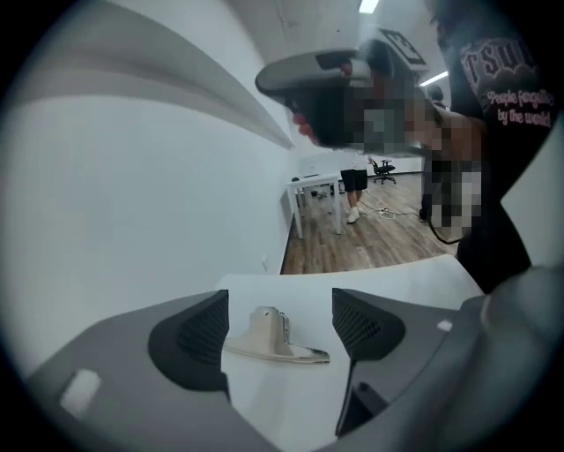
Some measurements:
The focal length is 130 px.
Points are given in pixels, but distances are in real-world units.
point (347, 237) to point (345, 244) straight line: 11 cm
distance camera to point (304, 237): 160 cm
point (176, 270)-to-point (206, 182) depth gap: 16 cm
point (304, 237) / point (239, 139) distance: 124 cm
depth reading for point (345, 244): 133 cm
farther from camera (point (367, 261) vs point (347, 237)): point (347, 237)
